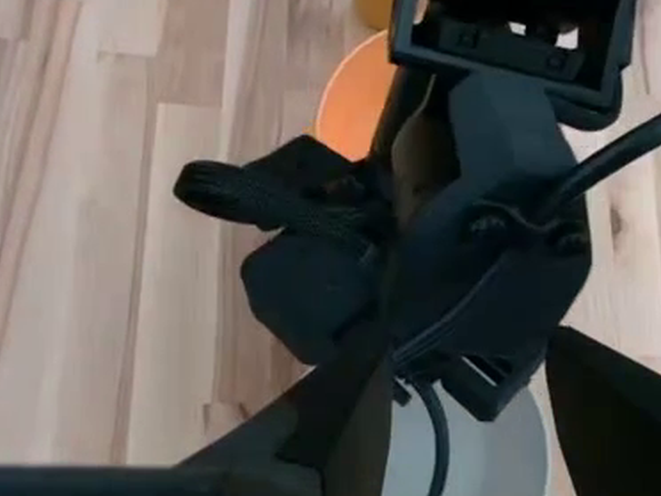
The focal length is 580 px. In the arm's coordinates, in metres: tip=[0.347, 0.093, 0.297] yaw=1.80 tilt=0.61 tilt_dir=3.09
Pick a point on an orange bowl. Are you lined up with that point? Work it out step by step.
Orange bowl: at (350, 107)
Where the gripper would land if lowered vertically: (349, 369)
Gap right in the picture ≈ -0.007 m
Gap up in the picture ≈ 0.177 m
Picture right, in the arm's axes = (cos(yaw), sin(yaw)) = (cos(1.80), sin(1.80)) = (-0.227, 0.974)
Picture up, in the arm's axes = (-sin(yaw), cos(yaw)) = (-0.974, -0.227)
Move = gap right × picture right + gap up × picture up = -0.007 × (-0.227, 0.974) + 0.177 × (-0.974, -0.227) = (-0.171, -0.047) m
New position = tip + move = (0.347, 0.093) + (-0.171, -0.047) = (0.176, 0.046) m
Distance to move = √((-0.171)² + (-0.047)²) = 0.177 m
Lined up (within 0.02 m)? 0.177 ≥ 0.02, so no
